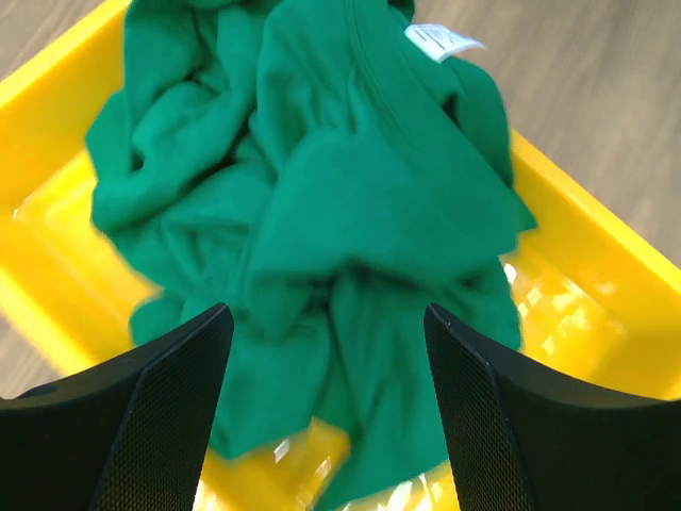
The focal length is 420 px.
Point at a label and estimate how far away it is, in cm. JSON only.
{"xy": [441, 43], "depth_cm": 21.0}
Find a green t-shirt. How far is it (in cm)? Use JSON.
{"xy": [305, 175], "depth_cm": 18.2}
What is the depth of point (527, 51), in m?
0.304
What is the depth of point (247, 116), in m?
0.222
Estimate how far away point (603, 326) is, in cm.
26.9
